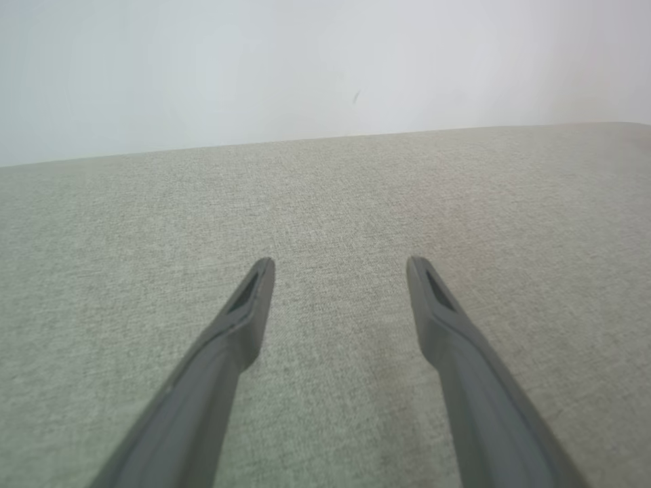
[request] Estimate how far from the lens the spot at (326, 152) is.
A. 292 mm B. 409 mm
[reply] A.
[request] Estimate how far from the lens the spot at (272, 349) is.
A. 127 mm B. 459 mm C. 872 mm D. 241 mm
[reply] A.
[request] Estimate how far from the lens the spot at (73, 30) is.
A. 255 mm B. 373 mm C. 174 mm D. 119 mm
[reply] B.
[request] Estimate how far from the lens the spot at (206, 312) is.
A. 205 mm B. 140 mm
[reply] B.
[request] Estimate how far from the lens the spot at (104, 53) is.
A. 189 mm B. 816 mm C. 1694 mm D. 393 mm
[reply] D.
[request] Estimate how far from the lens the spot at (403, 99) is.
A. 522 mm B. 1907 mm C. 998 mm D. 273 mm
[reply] A.
